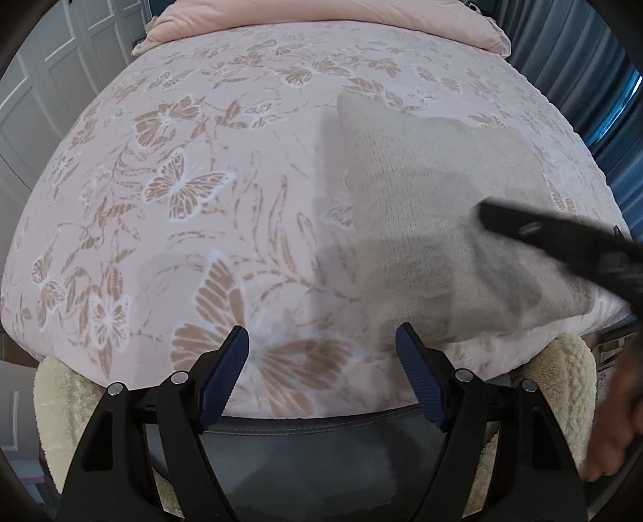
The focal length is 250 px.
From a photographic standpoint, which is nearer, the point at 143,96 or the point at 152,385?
the point at 152,385

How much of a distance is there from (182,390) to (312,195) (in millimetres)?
204

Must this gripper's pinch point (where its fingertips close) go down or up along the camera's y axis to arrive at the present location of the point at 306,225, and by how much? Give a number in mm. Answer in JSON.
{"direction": "up", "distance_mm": 67}

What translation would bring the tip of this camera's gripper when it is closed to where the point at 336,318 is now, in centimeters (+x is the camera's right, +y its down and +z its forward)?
(1.3, 1.0, 6.0)

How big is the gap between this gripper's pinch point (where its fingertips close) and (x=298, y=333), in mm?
60

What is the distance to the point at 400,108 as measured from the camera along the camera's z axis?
31.7 centimetres

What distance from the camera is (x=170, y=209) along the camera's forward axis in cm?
22.0

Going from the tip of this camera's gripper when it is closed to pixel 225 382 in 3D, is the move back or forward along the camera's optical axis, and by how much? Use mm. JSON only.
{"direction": "back", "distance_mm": 49}

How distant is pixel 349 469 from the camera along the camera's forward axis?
6.49 inches

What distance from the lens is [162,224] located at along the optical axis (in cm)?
21.2

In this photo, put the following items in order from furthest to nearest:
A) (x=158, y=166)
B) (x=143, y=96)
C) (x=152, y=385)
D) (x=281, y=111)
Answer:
(x=143, y=96) → (x=281, y=111) → (x=158, y=166) → (x=152, y=385)

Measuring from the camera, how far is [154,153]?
0.839 feet

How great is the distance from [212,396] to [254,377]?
0.113 meters

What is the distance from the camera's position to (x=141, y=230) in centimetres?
20.8

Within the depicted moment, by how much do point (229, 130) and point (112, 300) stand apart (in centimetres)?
24.6

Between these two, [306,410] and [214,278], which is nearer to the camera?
[306,410]

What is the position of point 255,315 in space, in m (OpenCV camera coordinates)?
(-0.051, 0.042, 0.186)

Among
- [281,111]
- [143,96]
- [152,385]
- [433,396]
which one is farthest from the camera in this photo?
[143,96]

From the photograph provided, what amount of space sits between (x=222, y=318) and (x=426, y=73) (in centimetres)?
61.6

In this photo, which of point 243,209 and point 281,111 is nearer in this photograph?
point 243,209

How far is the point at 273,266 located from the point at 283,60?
1.485 ft

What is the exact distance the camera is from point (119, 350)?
16.2 cm

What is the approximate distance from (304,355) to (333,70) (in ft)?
1.547

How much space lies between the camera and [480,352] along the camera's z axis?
7.39 inches

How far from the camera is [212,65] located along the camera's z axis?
0.378 meters

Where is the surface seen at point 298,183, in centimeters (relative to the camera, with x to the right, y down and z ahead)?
(-2.3, -7.8, 24.0)

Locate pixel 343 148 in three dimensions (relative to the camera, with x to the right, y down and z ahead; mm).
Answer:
(26, -130, 266)
